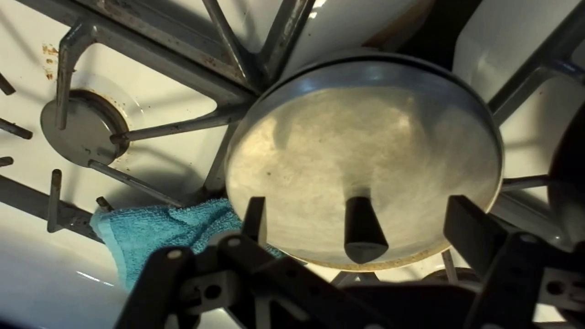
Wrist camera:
Query: Please identify which of the teal cloth at (169, 228) and the point at (483, 278) is nearest the camera.
Result: From the camera's viewpoint, the closer of the teal cloth at (169, 228) and the point at (483, 278) is the point at (483, 278).
Query: If you measured from the camera, how much farther would the point at (124, 144) be than the point at (388, 89) (inches)?
Result: The extra depth of the point at (124, 144) over the point at (388, 89) is 6.3 in.
Query: I need to know which is nearer the camera, the point at (432, 190) or the point at (346, 46).
Result: The point at (432, 190) and the point at (346, 46) differ in depth, and the closer of them is the point at (432, 190).
